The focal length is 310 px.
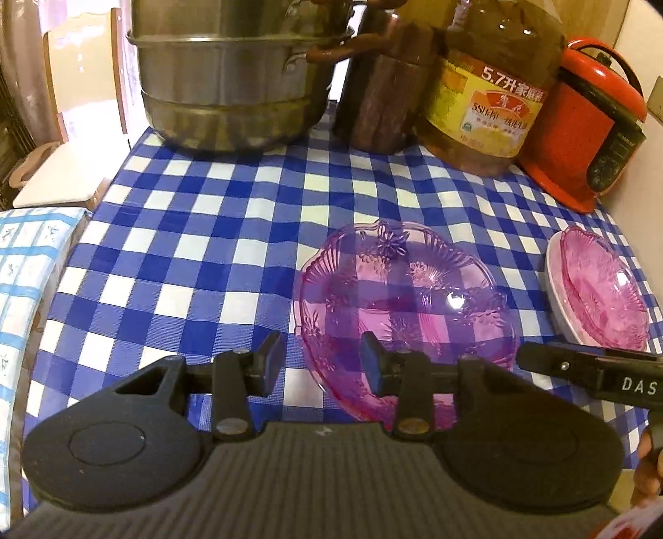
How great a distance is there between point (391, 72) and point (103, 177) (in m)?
0.95

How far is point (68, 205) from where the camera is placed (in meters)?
0.68

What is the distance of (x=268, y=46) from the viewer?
0.24 m

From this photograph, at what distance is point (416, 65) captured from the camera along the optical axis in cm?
31.4

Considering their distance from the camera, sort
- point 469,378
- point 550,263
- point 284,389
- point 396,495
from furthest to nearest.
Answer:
1. point 550,263
2. point 284,389
3. point 469,378
4. point 396,495

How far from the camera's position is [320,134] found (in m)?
0.41

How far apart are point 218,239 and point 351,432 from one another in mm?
242

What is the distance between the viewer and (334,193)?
13.22 inches

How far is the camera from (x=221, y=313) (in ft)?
0.74

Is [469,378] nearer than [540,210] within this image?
Yes

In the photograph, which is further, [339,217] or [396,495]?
[339,217]

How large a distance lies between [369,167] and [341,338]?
0.783 feet

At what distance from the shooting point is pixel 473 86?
11.88 inches

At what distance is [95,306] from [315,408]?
196 millimetres

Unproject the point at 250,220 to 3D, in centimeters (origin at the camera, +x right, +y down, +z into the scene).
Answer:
(-7.0, -4.0, 29.0)

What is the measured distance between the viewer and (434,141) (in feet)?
1.31

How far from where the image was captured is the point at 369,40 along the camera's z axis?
0.24 metres

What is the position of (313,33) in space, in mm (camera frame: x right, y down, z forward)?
(-11, -233, 252)

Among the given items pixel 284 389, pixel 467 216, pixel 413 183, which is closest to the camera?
pixel 284 389

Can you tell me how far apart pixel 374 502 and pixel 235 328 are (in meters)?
0.20

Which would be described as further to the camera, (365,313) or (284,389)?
(365,313)

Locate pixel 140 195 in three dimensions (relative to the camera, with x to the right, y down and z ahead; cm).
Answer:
(-19.8, -7.2, 28.8)

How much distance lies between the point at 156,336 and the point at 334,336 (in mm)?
138
